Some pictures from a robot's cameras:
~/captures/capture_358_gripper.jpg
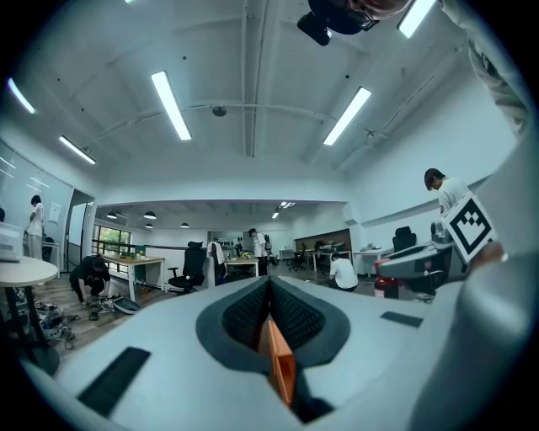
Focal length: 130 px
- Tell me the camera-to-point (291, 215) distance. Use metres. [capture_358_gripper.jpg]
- approx. 5.56 m
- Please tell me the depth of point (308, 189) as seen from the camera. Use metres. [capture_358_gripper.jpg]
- approx. 3.20 m
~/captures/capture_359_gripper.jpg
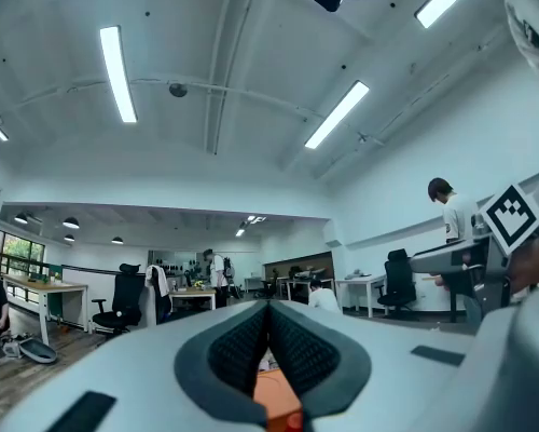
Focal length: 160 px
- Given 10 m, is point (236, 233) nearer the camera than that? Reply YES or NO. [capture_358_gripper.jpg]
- YES
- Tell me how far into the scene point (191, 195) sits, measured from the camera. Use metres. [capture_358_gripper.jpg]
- approx. 2.79 m
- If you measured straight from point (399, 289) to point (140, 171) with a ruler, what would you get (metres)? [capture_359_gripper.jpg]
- approx. 4.95 m
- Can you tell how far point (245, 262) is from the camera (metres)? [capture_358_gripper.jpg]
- approx. 2.63 m
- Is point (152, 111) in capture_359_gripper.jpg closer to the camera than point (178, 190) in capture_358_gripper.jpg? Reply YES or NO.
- YES
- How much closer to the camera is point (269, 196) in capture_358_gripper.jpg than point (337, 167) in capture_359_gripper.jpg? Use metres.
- 0.47 m
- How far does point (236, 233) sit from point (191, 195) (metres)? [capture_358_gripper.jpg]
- approx. 2.77 m
